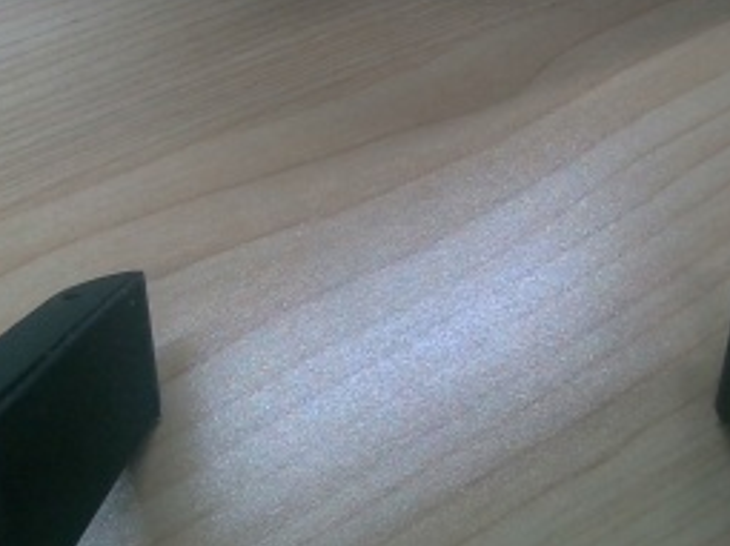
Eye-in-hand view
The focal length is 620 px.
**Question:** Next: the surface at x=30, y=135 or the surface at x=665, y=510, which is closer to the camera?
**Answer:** The surface at x=665, y=510

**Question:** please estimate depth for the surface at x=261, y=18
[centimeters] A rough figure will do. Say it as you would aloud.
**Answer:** Nineteen centimetres

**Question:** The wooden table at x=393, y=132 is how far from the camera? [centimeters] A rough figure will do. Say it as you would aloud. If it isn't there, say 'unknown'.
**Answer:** Seventeen centimetres

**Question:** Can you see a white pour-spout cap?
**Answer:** Nope

